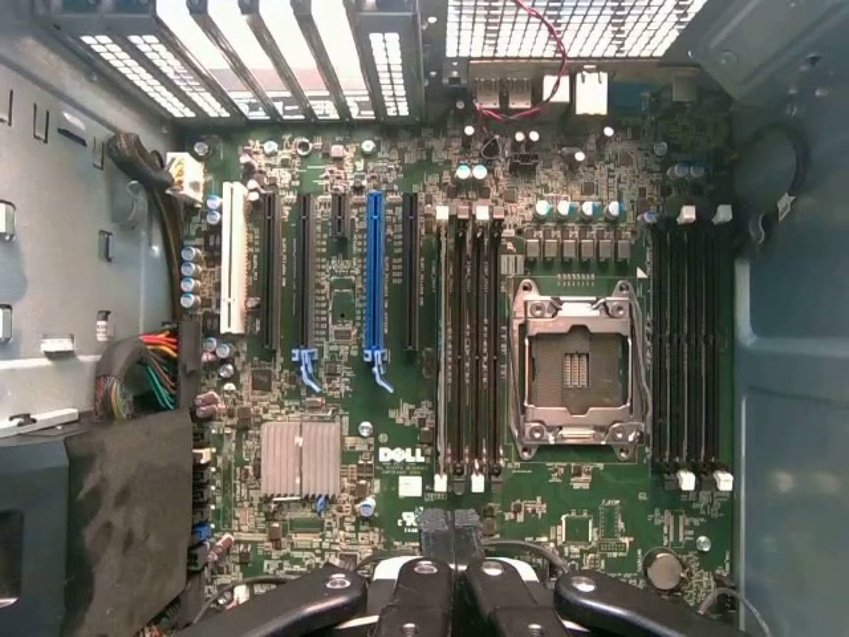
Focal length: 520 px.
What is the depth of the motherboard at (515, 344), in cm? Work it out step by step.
True span ≈ 30.6 cm
Edge pixels: (205, 347), (730, 343)
Span in pixels = √((730 - 205)² + (347 - 343)²) = 525 px
Distance = focal length · true span / span in pixels = 520 · 30.6 / 525 = 30.3 cm
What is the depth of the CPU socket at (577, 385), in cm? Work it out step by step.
True span ≈ 8.4 cm
Edge pixels: (577, 443), (579, 297)
Span in pixels = √((579 - 577)² + (443 - 297)²) = 146 px
Distance = focal length · true span / span in pixels = 520 · 8.4 / 146 = 29.9 cm
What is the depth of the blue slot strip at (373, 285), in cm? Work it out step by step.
True span ≈ 10.9 cm
Edge pixels: (368, 194), (379, 385)
Span in pixels = √((379 - 368)² + (385 - 194)²) = 191 px
Distance = focal length · true span / span in pixels = 520 · 10.9 / 191 = 29.7 cm
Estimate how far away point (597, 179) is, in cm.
30.7
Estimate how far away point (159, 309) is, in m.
0.301
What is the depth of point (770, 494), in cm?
27.0
